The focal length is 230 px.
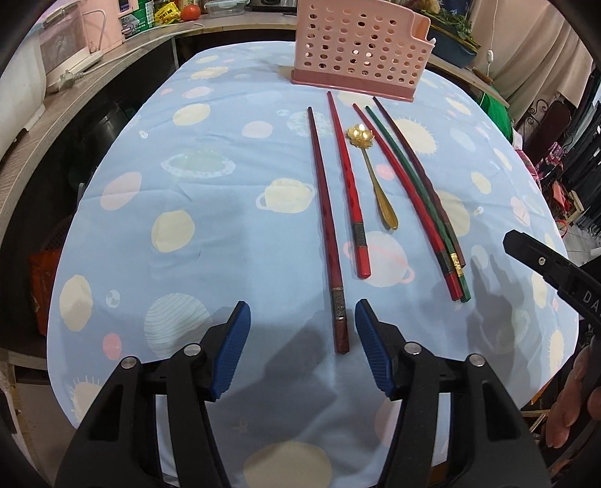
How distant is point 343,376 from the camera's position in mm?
117

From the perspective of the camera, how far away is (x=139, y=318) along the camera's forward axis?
0.117 m

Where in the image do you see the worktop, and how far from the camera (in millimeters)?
(188, 210), 155 millimeters

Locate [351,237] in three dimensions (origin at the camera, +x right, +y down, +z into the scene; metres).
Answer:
(0.034, -0.004, 0.158)

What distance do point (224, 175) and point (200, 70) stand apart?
0.283 meters

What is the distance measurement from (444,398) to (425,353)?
0.311ft

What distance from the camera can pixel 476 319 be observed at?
0.136m

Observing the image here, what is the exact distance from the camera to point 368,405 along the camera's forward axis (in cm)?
10.9

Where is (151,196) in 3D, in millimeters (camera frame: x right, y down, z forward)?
(-123, -39, 158)

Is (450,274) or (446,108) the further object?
(446,108)

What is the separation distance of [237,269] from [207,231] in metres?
0.035

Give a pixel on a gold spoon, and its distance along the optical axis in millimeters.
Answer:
[376, 176], 187 millimeters

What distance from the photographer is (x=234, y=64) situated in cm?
29.0

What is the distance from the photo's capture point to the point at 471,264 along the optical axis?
15.7 cm

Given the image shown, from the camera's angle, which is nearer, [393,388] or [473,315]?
[393,388]

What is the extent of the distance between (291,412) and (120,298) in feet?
0.438

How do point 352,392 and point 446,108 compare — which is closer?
point 352,392

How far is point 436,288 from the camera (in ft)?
0.477

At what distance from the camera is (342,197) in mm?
173

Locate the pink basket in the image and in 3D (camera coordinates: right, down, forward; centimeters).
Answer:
[357, 49], at (6.9, -23.9, 20.3)
